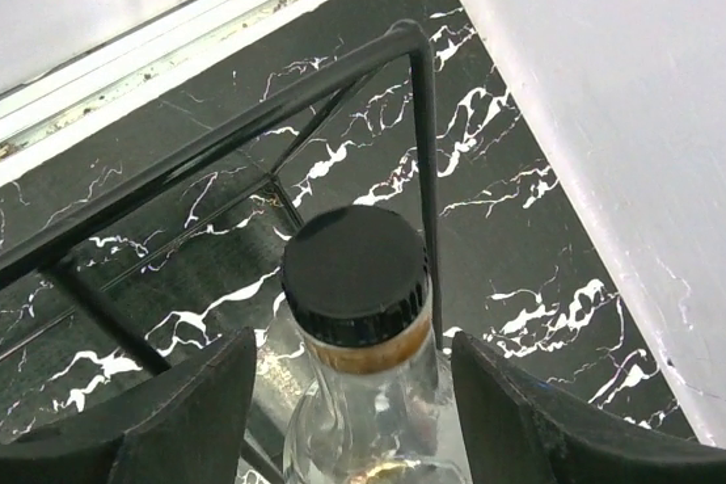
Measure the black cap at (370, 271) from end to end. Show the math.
True size ≈ 2.7 cm
Opposite edges: (286, 295), (426, 257)
Apparent size = √((426 - 286)² + (295 - 257)²) = 145 px
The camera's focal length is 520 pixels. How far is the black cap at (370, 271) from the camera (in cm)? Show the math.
Depth = focal length × true size / apparent size = 520 × 2.7 / 145 = 9.7 cm
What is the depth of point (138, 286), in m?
0.281
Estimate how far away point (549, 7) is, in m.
0.313
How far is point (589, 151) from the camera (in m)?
0.354
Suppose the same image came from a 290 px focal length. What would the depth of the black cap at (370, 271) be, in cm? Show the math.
Depth = focal length × true size / apparent size = 290 × 2.7 / 145 = 5.4 cm
